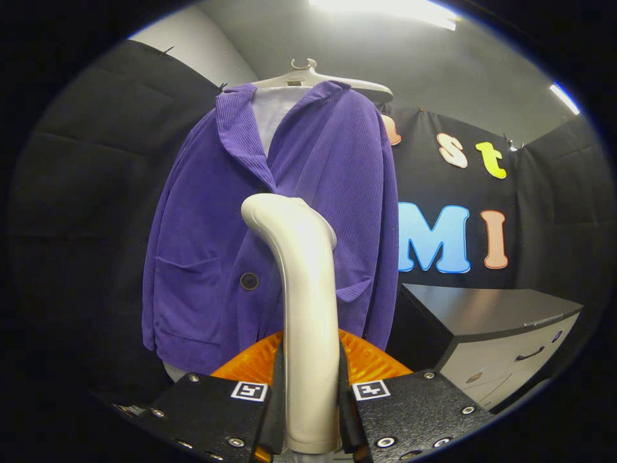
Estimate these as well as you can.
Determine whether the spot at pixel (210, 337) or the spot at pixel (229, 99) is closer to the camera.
the spot at pixel (210, 337)
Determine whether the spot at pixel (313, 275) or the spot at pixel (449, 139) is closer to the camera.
the spot at pixel (313, 275)
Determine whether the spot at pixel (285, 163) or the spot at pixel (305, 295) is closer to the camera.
the spot at pixel (305, 295)
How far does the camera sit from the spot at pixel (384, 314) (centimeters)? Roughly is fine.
24 centimeters
